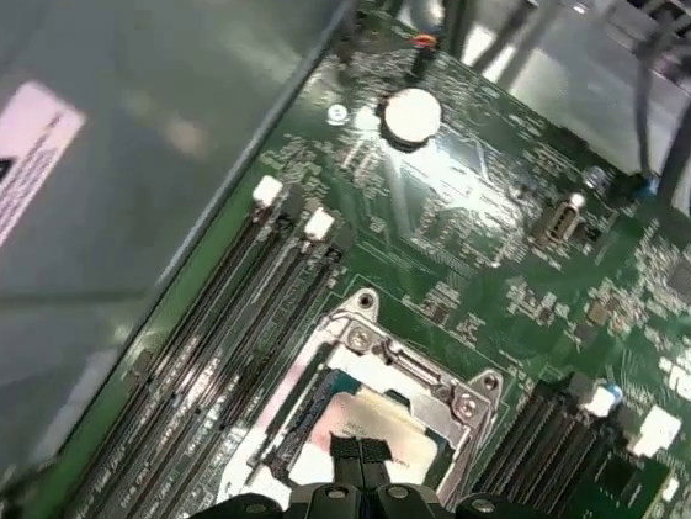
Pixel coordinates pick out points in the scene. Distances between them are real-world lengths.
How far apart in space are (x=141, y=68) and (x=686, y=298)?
20.6 centimetres

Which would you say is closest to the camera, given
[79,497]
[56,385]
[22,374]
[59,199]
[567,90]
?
[59,199]

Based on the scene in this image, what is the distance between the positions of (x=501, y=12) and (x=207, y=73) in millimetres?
152

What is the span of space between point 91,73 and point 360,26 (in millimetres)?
130

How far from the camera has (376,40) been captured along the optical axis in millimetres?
187

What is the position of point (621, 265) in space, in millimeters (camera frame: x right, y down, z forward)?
(107, 2, 191)

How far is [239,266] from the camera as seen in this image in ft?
0.576

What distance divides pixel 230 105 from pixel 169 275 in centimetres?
6.9

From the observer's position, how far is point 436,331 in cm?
18.3

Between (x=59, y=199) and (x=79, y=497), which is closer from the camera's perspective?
(x=59, y=199)

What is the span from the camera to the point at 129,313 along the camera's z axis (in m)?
0.159

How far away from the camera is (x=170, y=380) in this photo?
173 millimetres

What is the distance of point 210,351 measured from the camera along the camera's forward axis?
17.4cm

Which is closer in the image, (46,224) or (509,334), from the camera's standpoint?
(46,224)

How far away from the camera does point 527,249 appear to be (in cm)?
18.8

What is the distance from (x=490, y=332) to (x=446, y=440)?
43 mm

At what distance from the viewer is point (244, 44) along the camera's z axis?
11.9 cm

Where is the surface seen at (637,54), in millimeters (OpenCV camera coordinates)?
(123, -86, 210)

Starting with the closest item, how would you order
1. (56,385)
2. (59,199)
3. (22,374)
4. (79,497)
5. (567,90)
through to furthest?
1. (59,199)
2. (22,374)
3. (56,385)
4. (79,497)
5. (567,90)

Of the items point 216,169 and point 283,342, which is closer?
point 216,169

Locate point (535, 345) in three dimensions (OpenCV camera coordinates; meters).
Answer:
(0.072, 0.033, 0.186)

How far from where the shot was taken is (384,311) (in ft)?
0.597

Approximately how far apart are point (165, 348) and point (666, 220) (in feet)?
0.631
